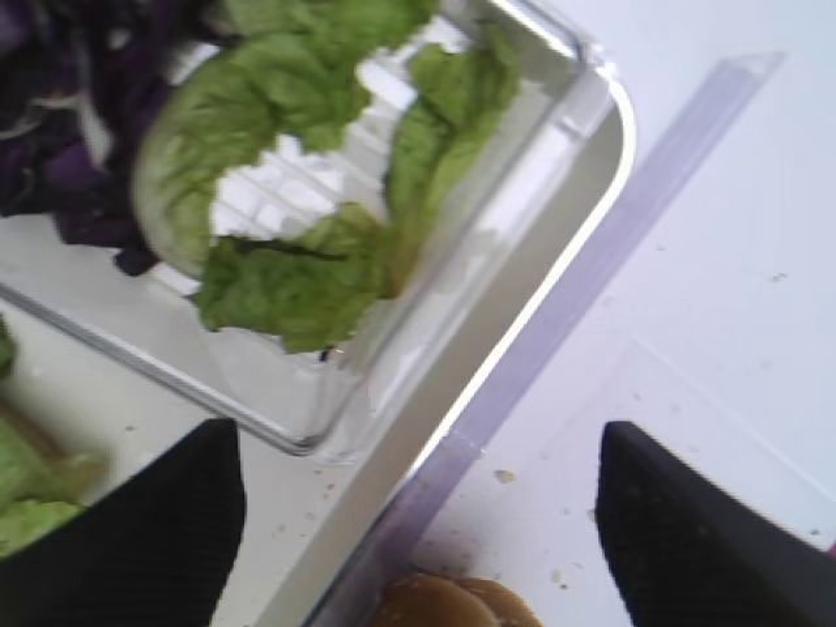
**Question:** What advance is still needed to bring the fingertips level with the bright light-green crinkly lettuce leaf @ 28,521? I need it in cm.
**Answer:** 5.8 cm

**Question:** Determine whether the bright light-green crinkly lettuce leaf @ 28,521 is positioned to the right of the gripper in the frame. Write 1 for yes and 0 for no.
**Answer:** 0

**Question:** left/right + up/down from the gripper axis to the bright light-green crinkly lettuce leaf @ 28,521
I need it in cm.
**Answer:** 11.9 cm to the left / 6.2 cm down

